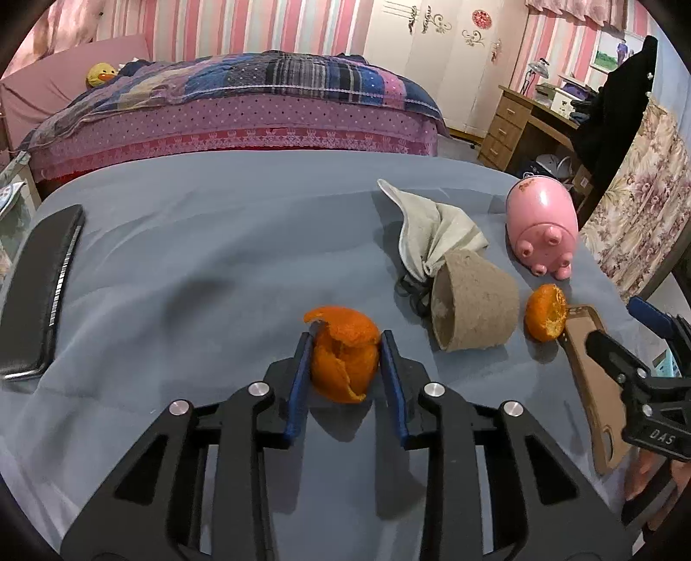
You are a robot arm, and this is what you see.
> How much farther from the camera is the tipped brown paper cup located at column 475, row 304 than the curled orange peel located at column 343, row 358? Give it in centimetres.
2.2 cm
> Can you tell how far the pink pig mug located at column 542, row 224 is from the camera?
A) 17.2 cm
B) 9.7 cm
A
> What distance is the grey-blue tablecloth located at column 194, row 267 from the camera at?
A) 20.3 cm
B) 31.1 cm
C) 13.3 cm
D) 8.7 cm
C
> Looking at this photo, is pixel column 216, row 325 farther from the camera than the crumpled beige cloth located at column 432, row 228?
A) Yes
B) No
B
> Which lies at a shorter distance from the camera: pixel column 160, row 250 or pixel column 367, row 452?
A) pixel column 367, row 452
B) pixel column 160, row 250
A
> Given pixel column 342, row 277 and pixel column 467, row 137, return the one closer to the camera.
A) pixel column 467, row 137
B) pixel column 342, row 277
B
> How far back from the lens is pixel column 489, row 76?
A) 390.6 cm
B) 82.6 cm
C) 38.0 cm
D) 179.7 cm
D
